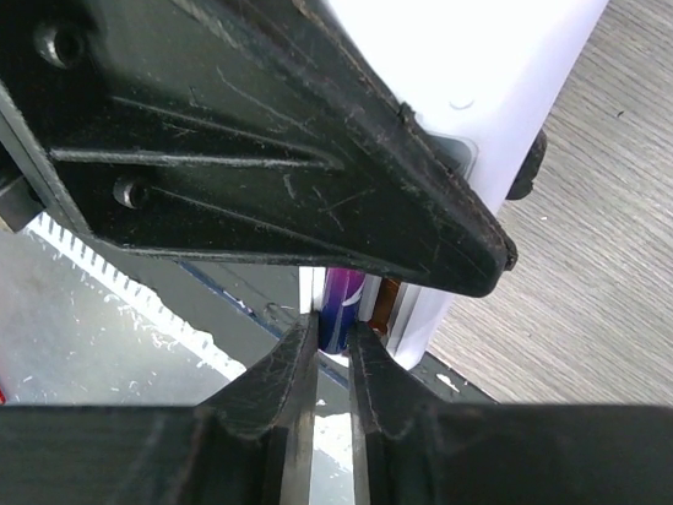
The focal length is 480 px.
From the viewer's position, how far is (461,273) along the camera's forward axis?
8.5 cm

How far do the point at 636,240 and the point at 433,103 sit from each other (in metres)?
0.203

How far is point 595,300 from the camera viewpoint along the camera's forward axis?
0.802 ft

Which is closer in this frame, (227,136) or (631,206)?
(227,136)

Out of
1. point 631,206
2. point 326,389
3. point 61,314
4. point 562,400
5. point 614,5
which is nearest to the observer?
point 614,5

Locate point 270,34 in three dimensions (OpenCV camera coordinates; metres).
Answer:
(-0.008, -0.028, 0.061)

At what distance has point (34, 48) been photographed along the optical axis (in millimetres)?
71

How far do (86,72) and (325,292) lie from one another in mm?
77

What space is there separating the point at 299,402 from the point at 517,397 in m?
0.236

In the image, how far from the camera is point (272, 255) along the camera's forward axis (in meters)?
0.093

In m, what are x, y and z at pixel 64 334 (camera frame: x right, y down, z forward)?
(-0.241, 0.072, 0.423)

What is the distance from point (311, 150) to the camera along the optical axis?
0.077m

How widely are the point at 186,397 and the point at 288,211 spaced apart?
0.349 meters

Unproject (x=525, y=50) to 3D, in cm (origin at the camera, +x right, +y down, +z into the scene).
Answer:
(2.5, -2.6, 6.3)

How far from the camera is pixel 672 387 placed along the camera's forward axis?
246 millimetres

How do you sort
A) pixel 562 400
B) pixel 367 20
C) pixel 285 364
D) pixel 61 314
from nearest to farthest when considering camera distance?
pixel 367 20, pixel 285 364, pixel 562 400, pixel 61 314

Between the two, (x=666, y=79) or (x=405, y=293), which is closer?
(x=405, y=293)

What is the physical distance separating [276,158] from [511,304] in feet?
0.712

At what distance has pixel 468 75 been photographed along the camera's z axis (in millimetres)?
66

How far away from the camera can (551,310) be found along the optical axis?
0.255 metres

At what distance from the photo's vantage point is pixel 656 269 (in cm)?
22.8

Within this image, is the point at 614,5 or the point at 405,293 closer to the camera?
the point at 405,293
